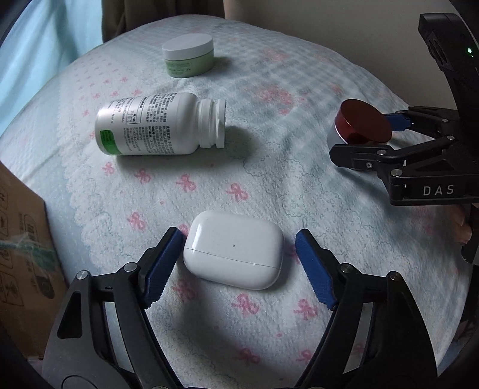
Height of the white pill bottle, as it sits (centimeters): 4.4
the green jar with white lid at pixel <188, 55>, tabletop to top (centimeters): 3.7
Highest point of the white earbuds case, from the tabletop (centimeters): 1.9
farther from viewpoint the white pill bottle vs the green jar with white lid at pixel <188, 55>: green jar with white lid
